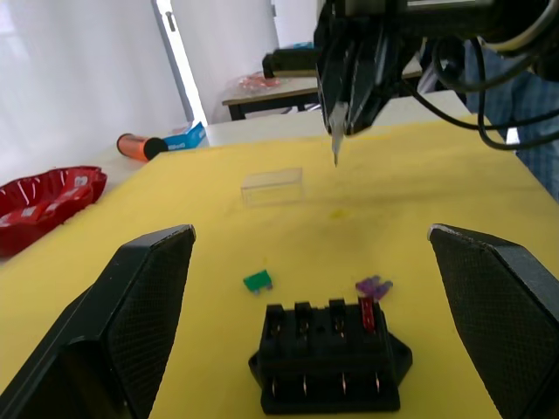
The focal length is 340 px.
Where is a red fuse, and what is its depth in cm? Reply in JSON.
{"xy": [365, 303], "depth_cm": 16.8}
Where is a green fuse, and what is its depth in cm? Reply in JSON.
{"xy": [258, 281], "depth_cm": 24.8}
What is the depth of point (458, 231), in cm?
8.9
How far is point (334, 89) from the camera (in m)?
0.15
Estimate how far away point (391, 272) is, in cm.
22.6
